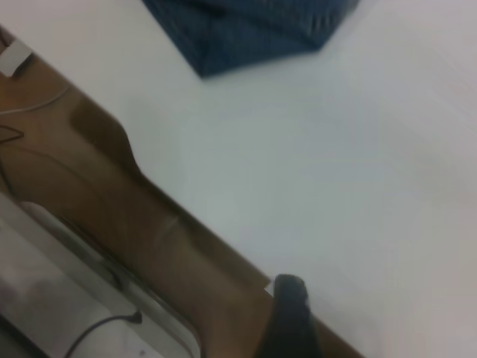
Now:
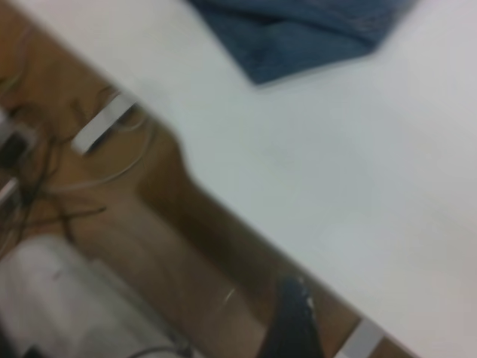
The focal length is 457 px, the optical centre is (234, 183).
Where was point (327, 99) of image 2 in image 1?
[270, 97]
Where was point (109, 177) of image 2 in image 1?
[37, 105]
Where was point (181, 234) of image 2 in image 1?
[117, 168]
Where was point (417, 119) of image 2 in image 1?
[352, 123]
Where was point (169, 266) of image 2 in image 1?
[105, 200]
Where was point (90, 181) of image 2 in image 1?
[16, 109]
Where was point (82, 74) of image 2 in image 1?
out of view
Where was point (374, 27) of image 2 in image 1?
[319, 25]
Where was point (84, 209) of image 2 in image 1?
[10, 139]
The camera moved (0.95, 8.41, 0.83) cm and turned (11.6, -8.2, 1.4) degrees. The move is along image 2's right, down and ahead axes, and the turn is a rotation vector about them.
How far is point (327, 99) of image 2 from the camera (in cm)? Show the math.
Match in image 1: (270, 97)
Lens distortion: small
Corrected for the turn = (270, 97) rotated by (-11.6, 8.2, -1.4) degrees = (335, 188)
Shift in y = 188 - 99 = 89 px
Pixels from centre = 188 - 183 = 5 px
Depth = (focal length * move down - pixels from centre * move ahead) / shift = (457 * 8.41 - 5 * 0.83) / 89 = (3843.37 - 4.15) / 89 = 3839.22 / 89 = 43.1 cm
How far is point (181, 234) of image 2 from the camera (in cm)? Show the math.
Match in image 1: (117, 168)
Lens distortion: small
Corrected for the turn = (117, 168) rotated by (-11.6, 8.2, -1.4) degrees = (185, 263)
Shift in y = 263 - 234 = 29 px
Pixels from centre = 263 - 183 = 80 px
Depth = (focal length * move down - pixels from centre * move ahead) / shift = (457 * 8.41 - 80 * 0.83) / 29 = (3843.37 - 66.4) / 29 = 3776.97 / 29 = 130.2 cm
